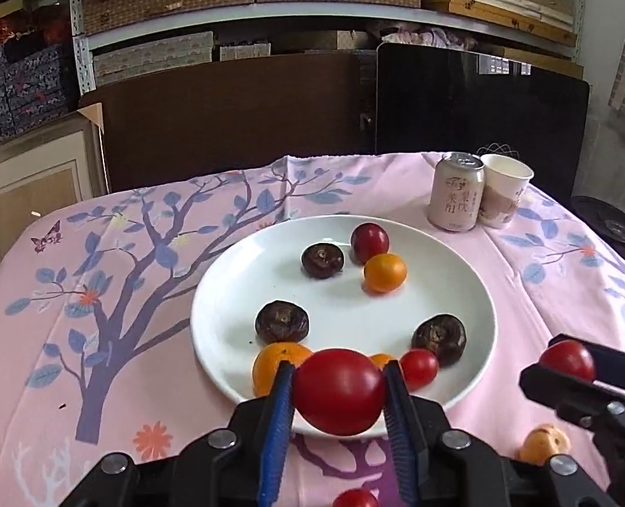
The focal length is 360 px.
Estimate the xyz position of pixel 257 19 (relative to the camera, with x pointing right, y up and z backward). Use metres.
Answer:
(-0.182, 0.735, -0.945)

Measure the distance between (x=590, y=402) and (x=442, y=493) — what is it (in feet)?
0.292

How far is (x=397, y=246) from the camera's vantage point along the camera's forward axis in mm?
372

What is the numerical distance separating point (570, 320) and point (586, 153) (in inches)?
56.79

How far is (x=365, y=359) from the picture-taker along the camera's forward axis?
0.110 metres

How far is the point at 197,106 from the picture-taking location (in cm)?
99.0

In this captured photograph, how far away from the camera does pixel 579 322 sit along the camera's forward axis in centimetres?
28.9

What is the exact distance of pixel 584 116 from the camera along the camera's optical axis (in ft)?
3.604

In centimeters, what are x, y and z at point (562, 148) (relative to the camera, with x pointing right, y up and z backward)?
(100.4, 45.8, -116.7)

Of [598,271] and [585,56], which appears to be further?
[585,56]

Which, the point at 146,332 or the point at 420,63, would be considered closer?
the point at 146,332

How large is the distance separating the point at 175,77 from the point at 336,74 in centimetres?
49.1

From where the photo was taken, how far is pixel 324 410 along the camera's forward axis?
0.334 feet

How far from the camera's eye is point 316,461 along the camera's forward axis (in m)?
0.209

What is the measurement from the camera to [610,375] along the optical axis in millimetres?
119

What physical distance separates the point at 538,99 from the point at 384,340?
4.161 ft

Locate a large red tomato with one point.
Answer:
(340, 391)

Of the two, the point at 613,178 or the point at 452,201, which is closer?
the point at 452,201
